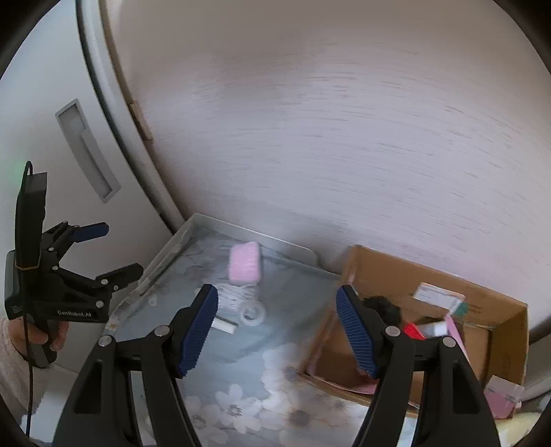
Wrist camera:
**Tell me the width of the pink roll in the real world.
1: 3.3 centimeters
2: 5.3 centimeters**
2

